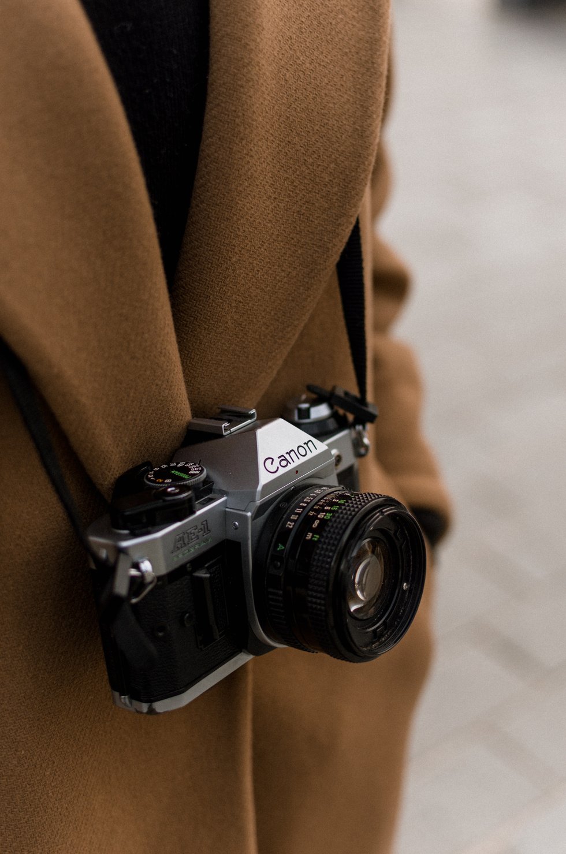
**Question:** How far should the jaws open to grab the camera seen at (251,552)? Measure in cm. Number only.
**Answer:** 11.7

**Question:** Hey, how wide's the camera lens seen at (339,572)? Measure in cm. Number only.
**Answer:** 6.2

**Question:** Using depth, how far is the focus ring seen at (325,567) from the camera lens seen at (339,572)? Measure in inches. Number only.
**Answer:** 0.2

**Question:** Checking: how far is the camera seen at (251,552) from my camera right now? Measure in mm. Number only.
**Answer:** 545

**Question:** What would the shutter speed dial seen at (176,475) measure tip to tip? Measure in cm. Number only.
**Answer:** 2.3

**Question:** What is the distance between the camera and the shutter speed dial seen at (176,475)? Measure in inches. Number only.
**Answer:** 20.7

